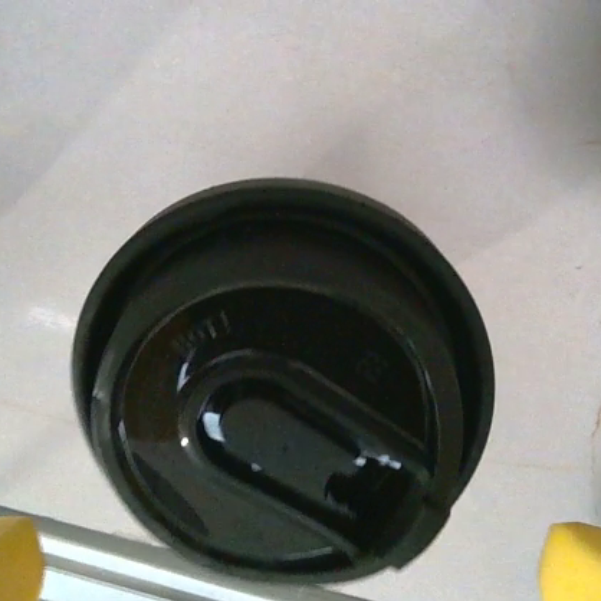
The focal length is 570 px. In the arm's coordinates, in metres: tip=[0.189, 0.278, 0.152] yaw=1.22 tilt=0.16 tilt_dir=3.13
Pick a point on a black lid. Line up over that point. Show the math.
Black lid: pixel (283, 374)
Spot straight below the gripper: (295, 493)
Offset right in the picture ≈ -0.002 m
Offset up in the picture ≈ 0.024 m
Picture right, in the arm's axes = (cos(yaw), sin(yaw)) = (cos(1.22), sin(1.22)) = (0.344, 0.939)
Picture up, in the arm's axes = (-sin(yaw), cos(yaw)) = (-0.939, 0.344)
Move = offset right × picture right + offset up × picture up = -0.002 × (0.344, 0.939) + 0.024 × (-0.939, 0.344) = (-0.023, 0.006) m
New position = tip + move = (0.189, 0.278) + (-0.023, 0.006) = (0.166, 0.284) m
Length of the move = √((-0.023)² + 0.006²) = 0.024 m
Lined up already (within 0.02 m)? 0.024 ≥ 0.02, so no
